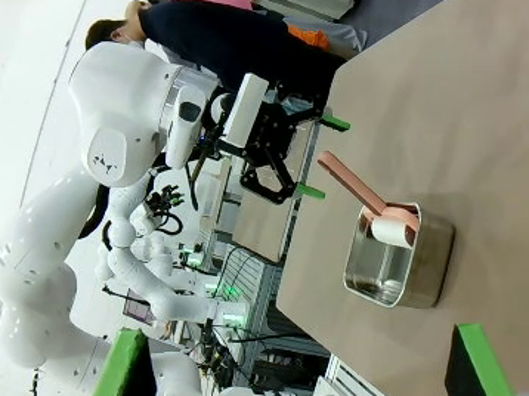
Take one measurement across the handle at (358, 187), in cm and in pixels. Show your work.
Real size ≈ 10.7 cm
Opposite edges: (320, 154), (384, 210)
Apparent size = √((384 − 320)² + (210 − 154)²) = 85 px
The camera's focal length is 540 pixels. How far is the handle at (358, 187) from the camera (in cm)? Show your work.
Depth = focal length × real size ÷ apparent size = 540 × 10.7 ÷ 85 = 68.0 cm
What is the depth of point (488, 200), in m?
0.575
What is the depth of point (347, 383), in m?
1.083
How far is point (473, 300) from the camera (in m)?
0.550
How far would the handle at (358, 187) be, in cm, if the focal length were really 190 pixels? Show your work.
Depth = focal length × real size ÷ apparent size = 190 × 10.7 ÷ 85 = 23.9 cm
